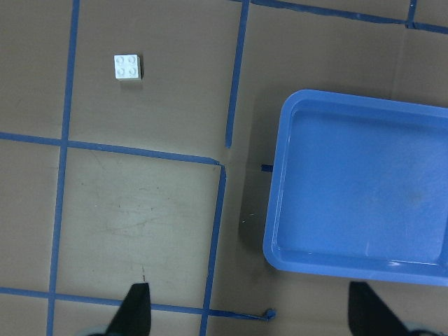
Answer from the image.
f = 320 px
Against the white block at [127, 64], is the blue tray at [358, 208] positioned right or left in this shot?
right

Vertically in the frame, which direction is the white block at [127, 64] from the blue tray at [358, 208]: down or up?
up

